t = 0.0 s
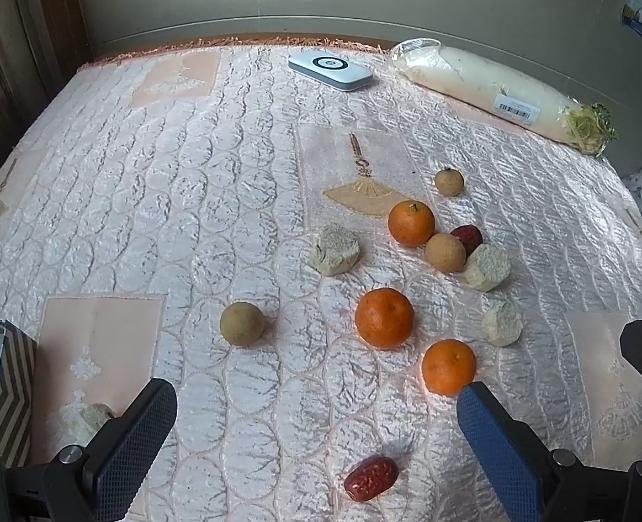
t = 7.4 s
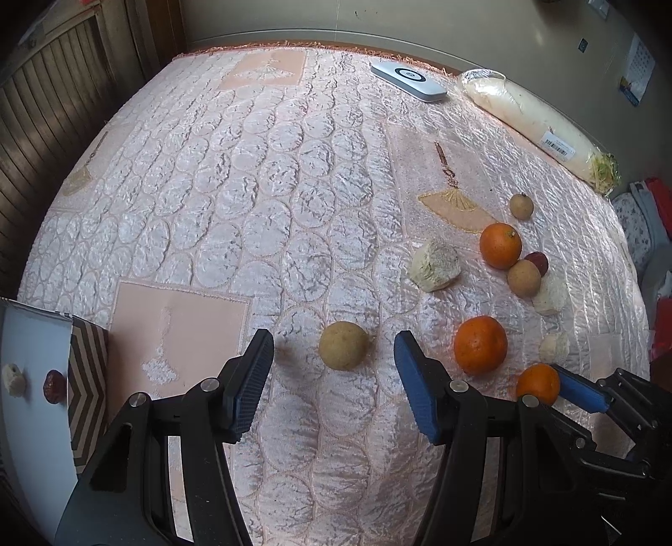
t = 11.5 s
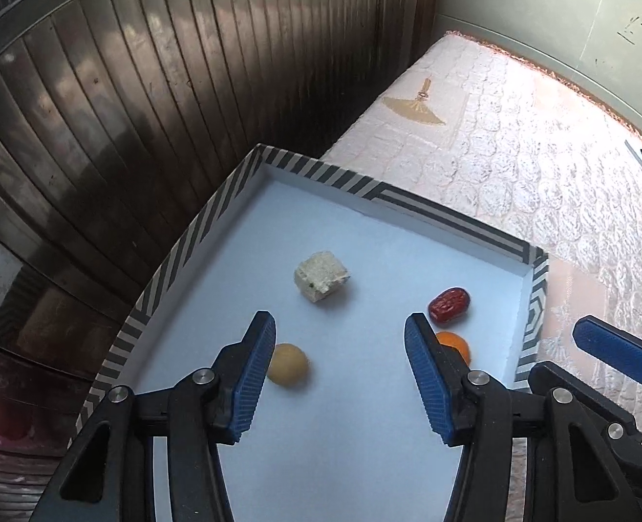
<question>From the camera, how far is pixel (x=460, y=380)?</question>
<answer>75mm</answer>
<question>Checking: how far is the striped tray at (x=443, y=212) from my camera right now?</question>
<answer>182mm</answer>
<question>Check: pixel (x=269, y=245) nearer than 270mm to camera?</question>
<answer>yes</answer>
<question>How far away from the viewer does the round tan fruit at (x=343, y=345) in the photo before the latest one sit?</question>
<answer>116mm</answer>
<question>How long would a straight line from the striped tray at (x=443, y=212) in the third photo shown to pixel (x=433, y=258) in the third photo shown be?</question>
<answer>35mm</answer>
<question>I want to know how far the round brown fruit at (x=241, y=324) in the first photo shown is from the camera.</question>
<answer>174mm</answer>
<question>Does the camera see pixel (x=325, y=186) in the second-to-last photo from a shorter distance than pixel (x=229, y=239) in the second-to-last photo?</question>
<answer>no</answer>
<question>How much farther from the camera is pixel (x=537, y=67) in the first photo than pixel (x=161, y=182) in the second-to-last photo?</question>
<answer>474mm</answer>
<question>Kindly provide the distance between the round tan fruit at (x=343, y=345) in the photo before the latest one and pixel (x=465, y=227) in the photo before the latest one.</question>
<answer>133mm</answer>
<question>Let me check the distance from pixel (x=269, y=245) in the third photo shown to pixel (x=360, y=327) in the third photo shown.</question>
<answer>85mm</answer>
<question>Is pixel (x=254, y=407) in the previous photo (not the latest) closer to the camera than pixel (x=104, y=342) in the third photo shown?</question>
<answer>yes</answer>
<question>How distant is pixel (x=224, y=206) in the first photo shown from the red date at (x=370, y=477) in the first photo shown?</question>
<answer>202mm</answer>
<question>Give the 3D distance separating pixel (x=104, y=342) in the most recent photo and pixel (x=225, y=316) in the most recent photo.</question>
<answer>155mm</answer>
